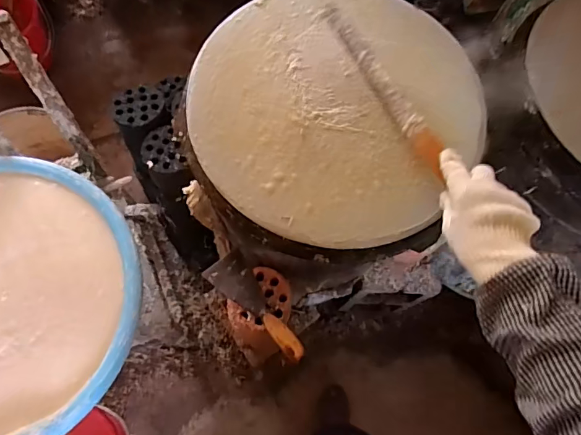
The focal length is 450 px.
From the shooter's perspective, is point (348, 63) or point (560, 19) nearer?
point (348, 63)

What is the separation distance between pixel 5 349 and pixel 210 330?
690mm

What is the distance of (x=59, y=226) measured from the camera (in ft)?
2.573

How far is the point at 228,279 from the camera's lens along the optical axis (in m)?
0.695

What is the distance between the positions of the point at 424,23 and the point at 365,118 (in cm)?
18.3

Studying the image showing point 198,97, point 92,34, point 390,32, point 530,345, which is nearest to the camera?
point 530,345

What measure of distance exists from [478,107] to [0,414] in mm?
849

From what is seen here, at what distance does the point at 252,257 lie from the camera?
0.724m

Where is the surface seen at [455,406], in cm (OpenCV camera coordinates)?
(47.8, 55.4, 132.0)

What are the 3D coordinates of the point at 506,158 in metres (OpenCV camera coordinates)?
(0.321, -0.087, 0.699)

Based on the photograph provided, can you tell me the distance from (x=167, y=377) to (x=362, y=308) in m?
0.643

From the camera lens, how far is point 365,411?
57.75 inches

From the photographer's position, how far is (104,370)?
27.40 inches

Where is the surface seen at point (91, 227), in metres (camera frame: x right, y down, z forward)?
(-0.358, 0.018, 0.780)

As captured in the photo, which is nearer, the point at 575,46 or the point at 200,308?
the point at 575,46

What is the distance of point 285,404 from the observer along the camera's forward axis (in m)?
1.330

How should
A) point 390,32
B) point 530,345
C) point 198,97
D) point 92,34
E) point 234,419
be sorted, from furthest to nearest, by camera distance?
point 92,34
point 234,419
point 390,32
point 198,97
point 530,345

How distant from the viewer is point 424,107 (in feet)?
2.113

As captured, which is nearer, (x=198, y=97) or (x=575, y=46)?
(x=198, y=97)

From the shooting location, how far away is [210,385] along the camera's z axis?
4.324ft

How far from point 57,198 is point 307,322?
576mm

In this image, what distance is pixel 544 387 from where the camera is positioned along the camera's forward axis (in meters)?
0.370

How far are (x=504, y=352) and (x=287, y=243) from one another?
0.843 ft
